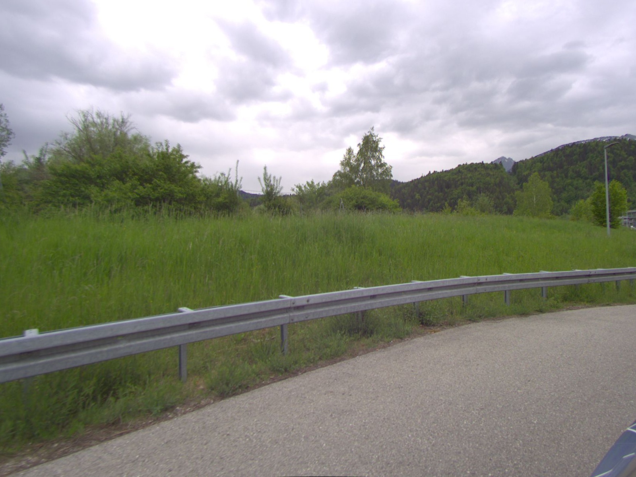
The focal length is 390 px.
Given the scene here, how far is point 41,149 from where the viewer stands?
13.9 metres

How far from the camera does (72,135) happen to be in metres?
13.0

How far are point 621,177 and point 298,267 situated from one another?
52.4m

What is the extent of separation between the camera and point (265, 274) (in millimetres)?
8134

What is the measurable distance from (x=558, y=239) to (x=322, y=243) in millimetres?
13844

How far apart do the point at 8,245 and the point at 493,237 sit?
13558 millimetres

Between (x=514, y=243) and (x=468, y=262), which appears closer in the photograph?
(x=468, y=262)

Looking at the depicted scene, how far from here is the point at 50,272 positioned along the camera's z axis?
19.2 feet

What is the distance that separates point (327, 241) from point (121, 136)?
8875 millimetres

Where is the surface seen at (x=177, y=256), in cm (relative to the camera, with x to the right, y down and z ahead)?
(-264, 32, 748)

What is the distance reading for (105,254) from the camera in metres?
6.86

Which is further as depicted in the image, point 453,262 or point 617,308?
point 453,262

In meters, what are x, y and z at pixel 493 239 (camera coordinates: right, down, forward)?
(6.11, 0.04, 13.64)

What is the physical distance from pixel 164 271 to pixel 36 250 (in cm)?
194

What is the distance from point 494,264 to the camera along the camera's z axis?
36.5 ft

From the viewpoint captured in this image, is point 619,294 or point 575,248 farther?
point 575,248

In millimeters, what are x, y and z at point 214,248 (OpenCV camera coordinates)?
(-2065, 193, 7869)

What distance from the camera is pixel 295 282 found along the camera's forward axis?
817cm

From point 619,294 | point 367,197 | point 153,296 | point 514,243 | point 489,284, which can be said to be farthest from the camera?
point 367,197

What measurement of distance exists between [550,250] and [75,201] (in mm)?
16367

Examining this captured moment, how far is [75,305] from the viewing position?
16.4 ft

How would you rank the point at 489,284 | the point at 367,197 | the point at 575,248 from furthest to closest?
the point at 367,197
the point at 575,248
the point at 489,284

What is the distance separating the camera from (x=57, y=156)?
12421 millimetres
